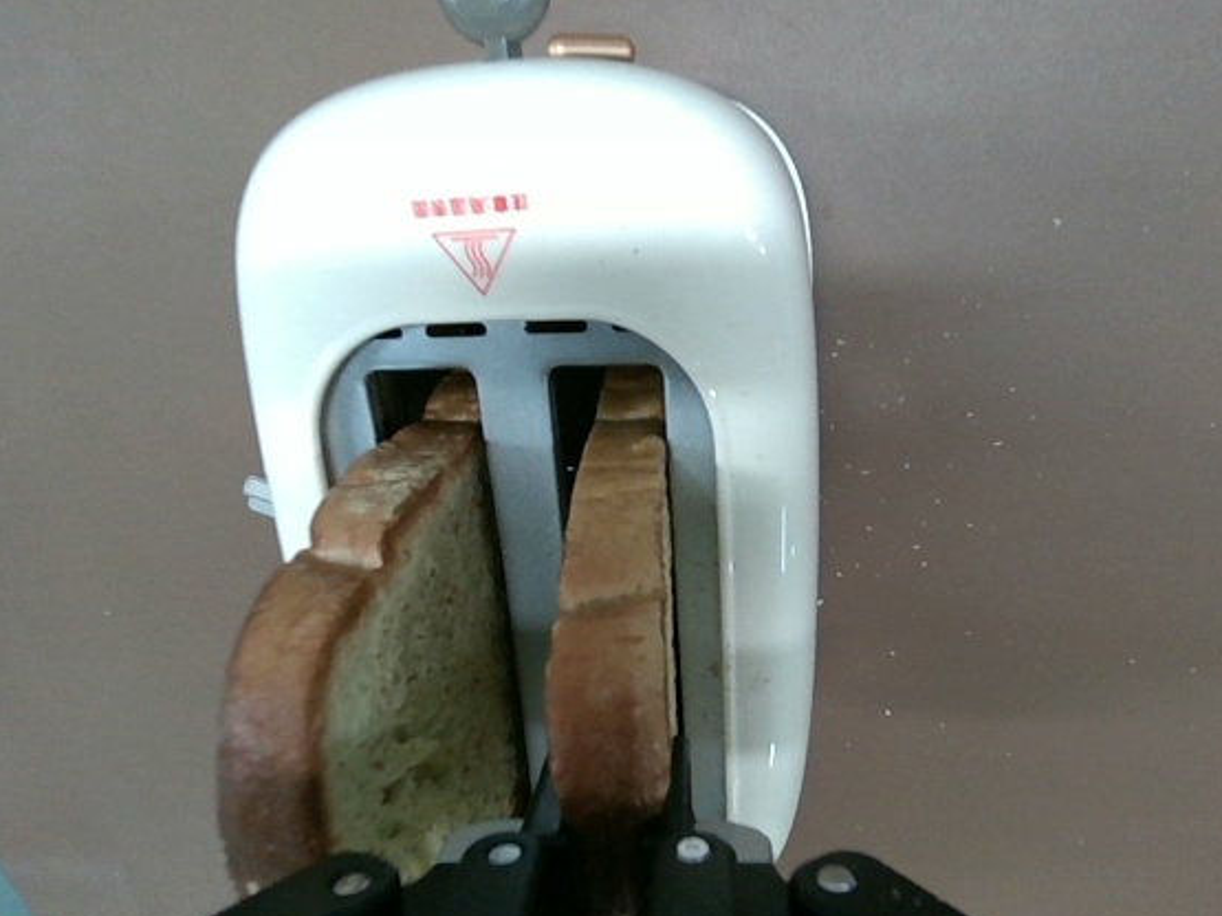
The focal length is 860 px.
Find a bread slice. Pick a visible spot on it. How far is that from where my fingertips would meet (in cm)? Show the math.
Where the fingertips would meet: at (618, 785), depth ≈ 16.4 cm
Bread slice: at (613, 630), depth ≈ 13.4 cm
Forward = object depth - fingertip depth = 13.4 - 16.4 = -3.0 cm
Right of the fingertips ≈ 0.1 cm
Down from the fingertips ≈ -3.6 cm
Total distance = sqrt(forward^2 + right^2 + down^2) = sqrt((-3.0)^2 + 0.1^2 + (-3.6)^2) = 4.7 cm
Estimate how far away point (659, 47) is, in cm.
30.3
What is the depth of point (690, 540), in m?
0.191
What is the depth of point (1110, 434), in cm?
33.2
